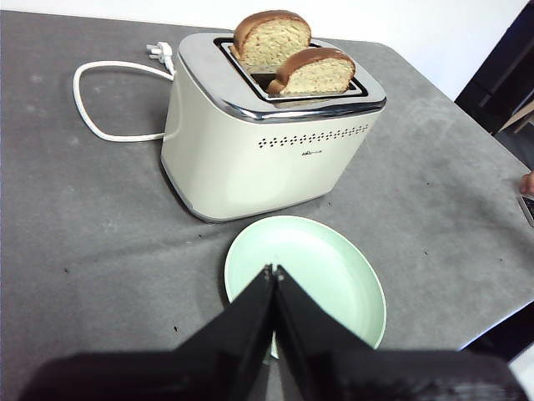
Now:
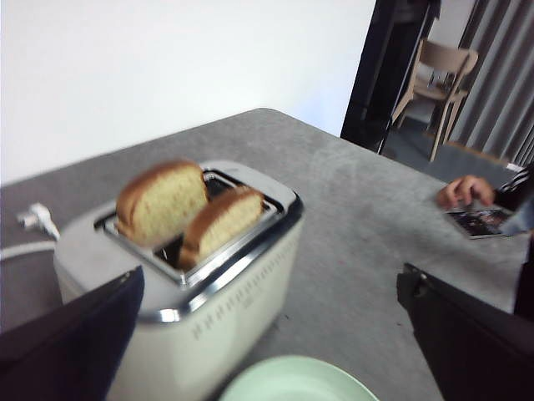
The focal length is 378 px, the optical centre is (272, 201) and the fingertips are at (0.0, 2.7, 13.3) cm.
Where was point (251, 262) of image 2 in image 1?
[324, 116]
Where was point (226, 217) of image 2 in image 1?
[318, 68]
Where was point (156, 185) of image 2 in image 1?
[271, 26]
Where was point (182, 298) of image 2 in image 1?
[260, 110]
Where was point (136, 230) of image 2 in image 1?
[243, 56]
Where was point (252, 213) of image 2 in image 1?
[339, 82]
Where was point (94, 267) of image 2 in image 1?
[206, 63]
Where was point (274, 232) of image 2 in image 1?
[353, 106]
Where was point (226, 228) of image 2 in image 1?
[314, 79]
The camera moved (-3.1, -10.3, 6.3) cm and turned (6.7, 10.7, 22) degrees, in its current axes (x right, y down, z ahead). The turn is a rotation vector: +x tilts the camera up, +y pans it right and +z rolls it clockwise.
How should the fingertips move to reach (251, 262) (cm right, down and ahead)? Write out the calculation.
Same point in image 1: (324, 116)
Lens distortion: small
Without the rotation = (324, 116) rotated by (-6.7, -10.7, -22) degrees = (228, 161)
Disparity in y = 161 - 262 = -101 px
Pixels from centre = 161 - 201 = -40 px
Depth = (focal length · move down - pixels from centre · move ahead) / disparity = (378 · (-10.3) - (-40) · 6.3) / (-101) = (-3893.4 - (-252)) / (-101) = -3641.4 / (-101) = 36.1 cm
Right of the camera = (x - centre x) · depth / focal length = (251 - 272) · 36.1 / 378 = -2.0 cm
Down from the camera = (y - centre y) · depth / focal length = (262 - 201) · 36.1 / 378 = 5.8 cm
From the fingertips = (right, down, depth) - fingertips = (-2.0, 5.8, 36.1) - (0.0, 2.7, 13.3) = (-2.0, 3.1, 22.8) cm
Between the fingers? no
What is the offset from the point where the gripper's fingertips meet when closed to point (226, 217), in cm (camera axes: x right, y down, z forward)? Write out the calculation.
Same point in image 1: (318, 68)
Lens distortion: small
Without the rotation = (318, 68) rotated by (-6.7, -10.7, -22) degrees = (205, 120)
Disparity in y = 120 - 217 = -97 px
Pixels from centre = 120 - 201 = -81 px
Depth = (focal length · move down - pixels from centre · move ahead) / disparity = (378 · (-10.3) - (-81) · 6.3) / (-97) = (-3893.4 - (-510.3)) / (-97) = -3383.1 / (-97) = 34.9 cm
Right of the camera = (x - centre x) · depth / focal length = (226 - 272) · 34.9 / 378 = -4.2 cm
Down from the camera = (y - centre y) · depth / focal length = (217 - 201) · 34.9 / 378 = 1.5 cm
From the fingertips = (right, down, depth) - fingertips = (-4.2, 1.5, 34.9) - (0.0, 2.7, 13.3) = (-4.2, -1.2, 21.6) cm
Between the fingers? no
